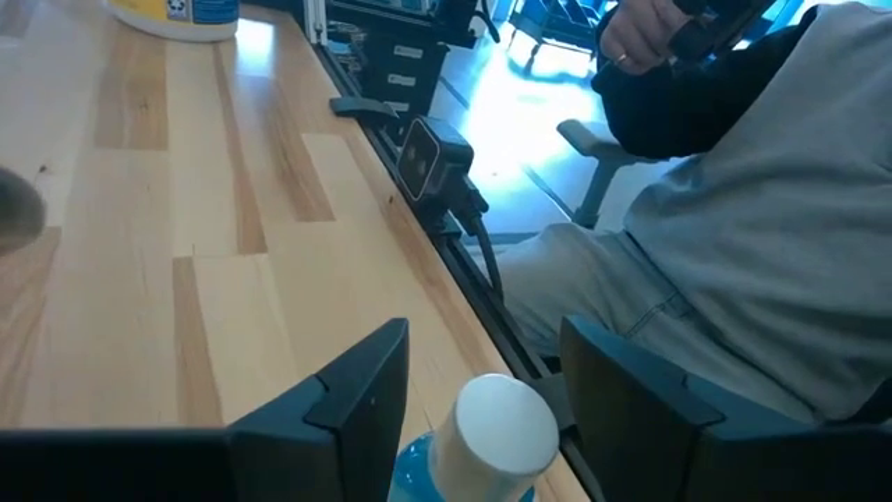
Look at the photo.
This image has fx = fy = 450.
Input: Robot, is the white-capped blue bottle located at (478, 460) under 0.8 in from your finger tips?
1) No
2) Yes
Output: 1
